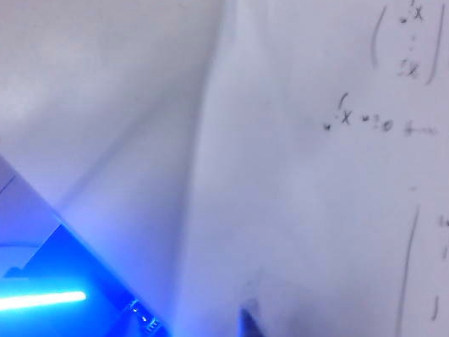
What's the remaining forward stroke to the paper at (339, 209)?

0.038 metres

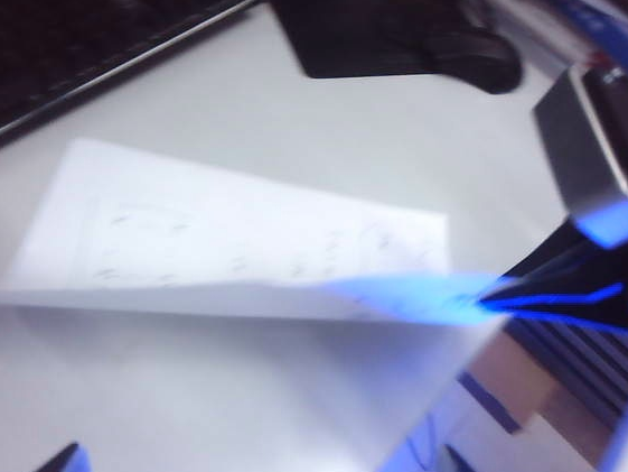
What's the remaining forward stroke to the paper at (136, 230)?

0.243 metres

